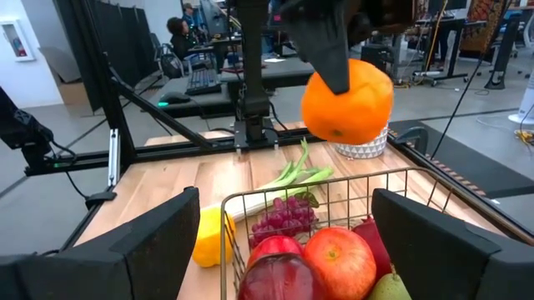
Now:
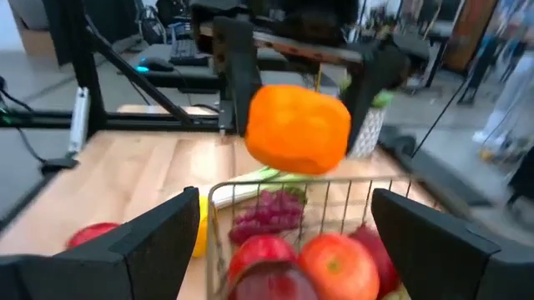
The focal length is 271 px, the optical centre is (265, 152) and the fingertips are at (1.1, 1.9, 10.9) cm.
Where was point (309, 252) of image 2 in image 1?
[311, 244]
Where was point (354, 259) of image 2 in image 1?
[350, 246]
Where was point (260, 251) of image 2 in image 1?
[270, 248]
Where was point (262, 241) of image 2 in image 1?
[272, 240]
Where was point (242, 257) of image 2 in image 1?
[254, 256]
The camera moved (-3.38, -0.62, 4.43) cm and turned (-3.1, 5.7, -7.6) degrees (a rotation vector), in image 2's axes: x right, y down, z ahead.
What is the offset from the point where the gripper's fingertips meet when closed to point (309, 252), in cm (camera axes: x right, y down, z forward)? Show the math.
In image 1: (311, 244)
Lens distortion: small
Without the rotation = (311, 244) rotated by (3.1, -5.7, 7.6) degrees = (272, 231)
Parallax in x = 272 - 309 = -37 px
Pixels from centre = 272 - 265 = 7 px
Depth = (focal length · move right - pixels from centre · move ahead) / parallax = (271 · (-3.38) - 7 · 4.43) / (-37) = (-915.98 - 31.01) / (-37) = -946.99 / (-37) = 25.6 cm
Right of the camera = (x - centre x) · depth / focal length = (309 - 265) · 25.6 / 271 = 4.2 cm
Down from the camera = (y - centre y) · depth / focal length = (252 - 152) · 25.6 / 271 = 9.4 cm
Offset = (right, down, depth) - fingertips = (4.2, 9.4, 25.6) - (1.1, 1.9, 10.9) = (3.1, 7.5, 14.7) cm
Is that point where the fingertips would close? no
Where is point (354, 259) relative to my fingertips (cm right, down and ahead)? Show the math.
In image 1: (350, 246)
Lens distortion: small
Without the rotation = (350, 246) rotated by (3.1, -5.7, 7.6) degrees = (308, 236)
Parallax in x = 308 - 354 = -46 px
Pixels from centre = 308 - 265 = 43 px
Depth = (focal length · move right - pixels from centre · move ahead) / parallax = (271 · (-3.38) - 43 · 4.43) / (-46) = (-915.98 - 190.49) / (-46) = -1106.47 / (-46) = 24.1 cm
Right of the camera = (x - centre x) · depth / focal length = (354 - 265) · 24.1 / 271 = 7.9 cm
Down from the camera = (y - centre y) · depth / focal length = (259 - 152) · 24.1 / 271 = 9.5 cm
Offset = (right, down, depth) - fingertips = (7.9, 9.5, 24.1) - (1.1, 1.9, 10.9) = (6.8, 7.6, 13.2) cm
Is that point where the fingertips would close? no
